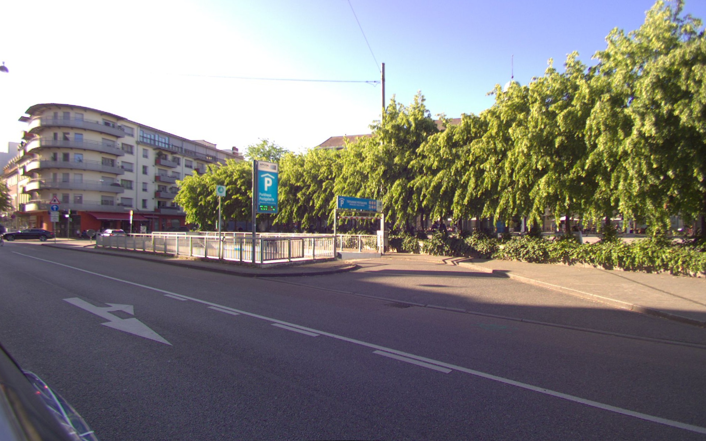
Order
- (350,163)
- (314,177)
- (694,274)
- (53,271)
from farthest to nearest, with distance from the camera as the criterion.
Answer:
(314,177) > (350,163) > (53,271) > (694,274)

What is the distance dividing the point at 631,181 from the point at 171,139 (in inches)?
2823

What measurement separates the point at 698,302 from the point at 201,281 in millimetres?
11912

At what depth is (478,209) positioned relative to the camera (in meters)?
16.2

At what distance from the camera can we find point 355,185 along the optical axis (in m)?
23.5

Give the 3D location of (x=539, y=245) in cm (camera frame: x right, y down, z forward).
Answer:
(735, 98, 1404)

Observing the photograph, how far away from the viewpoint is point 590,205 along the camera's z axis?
1474 cm

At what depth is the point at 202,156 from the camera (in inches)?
3006

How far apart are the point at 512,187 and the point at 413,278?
6.35m

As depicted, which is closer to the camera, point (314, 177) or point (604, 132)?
point (604, 132)

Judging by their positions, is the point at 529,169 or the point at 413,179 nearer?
the point at 529,169

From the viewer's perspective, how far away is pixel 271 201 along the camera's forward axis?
14.7 metres

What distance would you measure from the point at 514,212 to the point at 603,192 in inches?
120

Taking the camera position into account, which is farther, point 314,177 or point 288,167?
point 288,167

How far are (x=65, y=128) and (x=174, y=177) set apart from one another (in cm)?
2034

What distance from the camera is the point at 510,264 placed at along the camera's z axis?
13.9 metres

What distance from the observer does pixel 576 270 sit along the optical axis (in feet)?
39.3

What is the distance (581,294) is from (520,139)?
6.62 metres

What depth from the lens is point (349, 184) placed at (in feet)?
74.0

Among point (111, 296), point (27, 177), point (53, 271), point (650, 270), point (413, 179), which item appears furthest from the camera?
point (27, 177)

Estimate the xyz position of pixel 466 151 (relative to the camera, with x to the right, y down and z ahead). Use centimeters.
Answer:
(530, -292, 1639)

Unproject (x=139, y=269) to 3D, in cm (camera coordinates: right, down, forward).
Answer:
(-793, 188, 1394)

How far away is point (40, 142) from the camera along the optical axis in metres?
55.2
